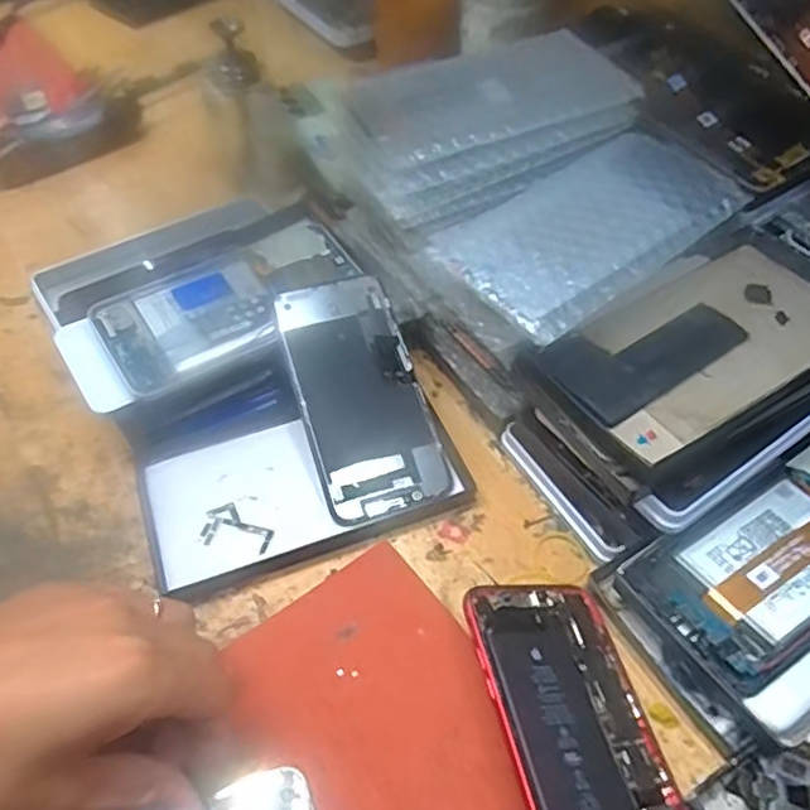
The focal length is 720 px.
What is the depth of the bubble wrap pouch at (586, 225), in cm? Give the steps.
Endpoints: (486, 303), (701, 159)
Real span ≈ 14.3 cm
Apparent span = sqrt((701 - 486)^2 + (303 - 159)^2) = 259 px
Depth = focal length * real span / apparent span = 720 * 14.3 / 259 = 39.8 cm
